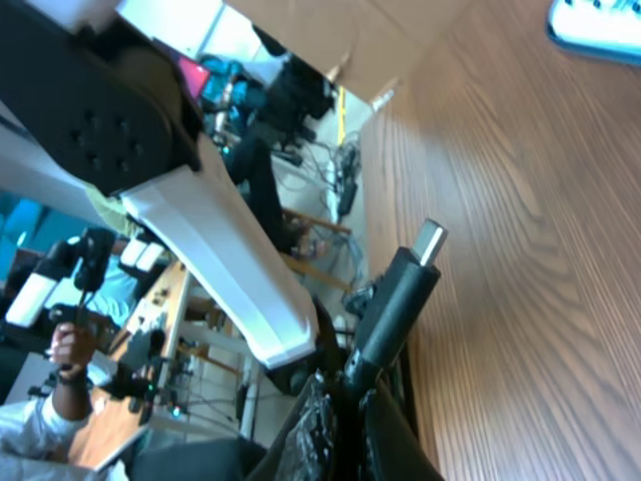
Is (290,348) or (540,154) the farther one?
(540,154)

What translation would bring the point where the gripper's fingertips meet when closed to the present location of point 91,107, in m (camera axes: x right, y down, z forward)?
(-0.121, -0.100, 0.130)

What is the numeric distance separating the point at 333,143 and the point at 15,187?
2.869m

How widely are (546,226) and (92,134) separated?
0.373m

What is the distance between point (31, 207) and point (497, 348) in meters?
4.682

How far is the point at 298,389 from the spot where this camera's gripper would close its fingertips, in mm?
316

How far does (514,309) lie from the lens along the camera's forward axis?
1.276ft

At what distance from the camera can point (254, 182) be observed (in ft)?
6.563

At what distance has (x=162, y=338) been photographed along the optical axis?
1.568 meters

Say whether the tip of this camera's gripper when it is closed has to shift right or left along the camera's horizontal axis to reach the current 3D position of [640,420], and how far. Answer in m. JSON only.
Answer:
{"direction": "right", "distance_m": 0.207}

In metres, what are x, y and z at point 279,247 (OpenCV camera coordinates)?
(-0.188, 0.034, 2.088)

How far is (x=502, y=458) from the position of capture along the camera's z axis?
34.3 centimetres

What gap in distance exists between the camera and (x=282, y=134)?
3.501 metres

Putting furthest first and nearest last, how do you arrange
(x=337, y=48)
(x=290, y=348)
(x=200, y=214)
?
(x=337, y=48), (x=290, y=348), (x=200, y=214)

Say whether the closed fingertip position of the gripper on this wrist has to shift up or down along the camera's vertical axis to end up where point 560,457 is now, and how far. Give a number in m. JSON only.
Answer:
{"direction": "down", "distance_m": 0.127}

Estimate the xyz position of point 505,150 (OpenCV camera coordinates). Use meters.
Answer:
(0.214, -0.104, 0.483)

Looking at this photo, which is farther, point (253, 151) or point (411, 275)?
point (253, 151)

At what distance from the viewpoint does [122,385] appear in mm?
1249

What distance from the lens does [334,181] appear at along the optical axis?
2963 millimetres

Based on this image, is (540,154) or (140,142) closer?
(140,142)

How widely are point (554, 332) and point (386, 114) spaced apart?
53.6cm

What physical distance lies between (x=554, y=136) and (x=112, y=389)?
126.9cm

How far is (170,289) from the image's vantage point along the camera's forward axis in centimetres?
189.6

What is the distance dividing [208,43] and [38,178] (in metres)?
2.018

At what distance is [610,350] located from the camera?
0.304 m

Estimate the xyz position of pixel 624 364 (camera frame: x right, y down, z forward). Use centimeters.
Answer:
(22.0, 9.0, 29.4)

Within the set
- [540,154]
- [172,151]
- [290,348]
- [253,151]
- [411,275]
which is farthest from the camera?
[253,151]
